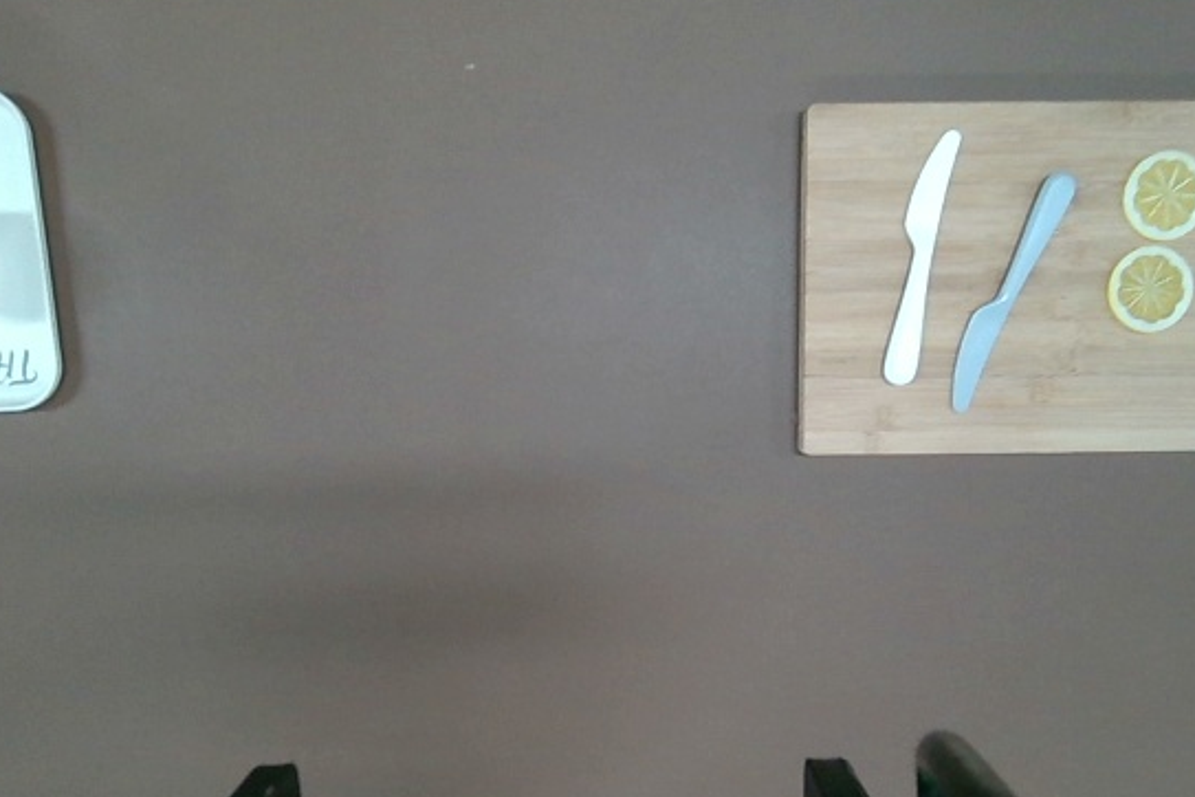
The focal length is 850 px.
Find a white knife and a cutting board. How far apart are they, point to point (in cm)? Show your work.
White knife: pixel (927, 197), depth ≈ 57.4 cm
Cutting board: pixel (1075, 381), depth ≈ 59.5 cm
Gap in the image plane ≈ 16.6 cm
Depth gap = 59.5 - 57.4 = 2.1 cm
Straight-line distance = sqrt(gap in the image plane^2 + depth gap^2) = sqrt(16.6^2 + 2.1^2) = 16.7 cm
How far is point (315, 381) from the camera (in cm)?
60.5
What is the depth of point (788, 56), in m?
0.58
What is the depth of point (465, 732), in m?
0.64
